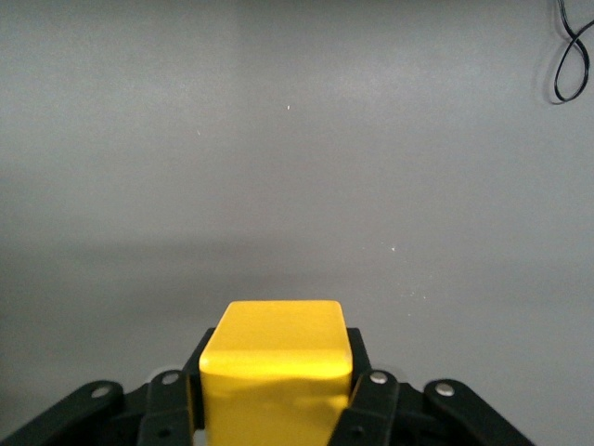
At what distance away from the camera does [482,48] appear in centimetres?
43.1

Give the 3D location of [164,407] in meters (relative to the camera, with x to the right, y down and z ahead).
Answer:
(-0.037, 0.050, 0.098)

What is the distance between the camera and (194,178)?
480mm

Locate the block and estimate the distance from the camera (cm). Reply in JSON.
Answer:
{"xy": [276, 357], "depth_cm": 11.3}

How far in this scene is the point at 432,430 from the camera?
3.95 inches

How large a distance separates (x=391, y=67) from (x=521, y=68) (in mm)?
158

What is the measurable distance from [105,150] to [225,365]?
0.456 meters

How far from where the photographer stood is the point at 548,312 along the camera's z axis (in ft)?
1.663

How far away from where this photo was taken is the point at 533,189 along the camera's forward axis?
1.532 ft

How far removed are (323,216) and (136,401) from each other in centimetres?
39.0

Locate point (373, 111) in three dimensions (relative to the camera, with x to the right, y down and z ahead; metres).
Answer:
(0.093, -0.143, 0.451)

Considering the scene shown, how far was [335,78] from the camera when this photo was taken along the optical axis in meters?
0.444

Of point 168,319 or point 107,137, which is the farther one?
point 168,319

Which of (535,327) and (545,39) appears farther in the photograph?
(535,327)

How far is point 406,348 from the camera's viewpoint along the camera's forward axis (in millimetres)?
528

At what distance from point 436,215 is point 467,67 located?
0.611ft

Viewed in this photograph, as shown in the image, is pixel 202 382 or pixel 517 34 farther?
pixel 517 34

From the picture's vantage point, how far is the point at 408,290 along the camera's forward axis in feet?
1.661
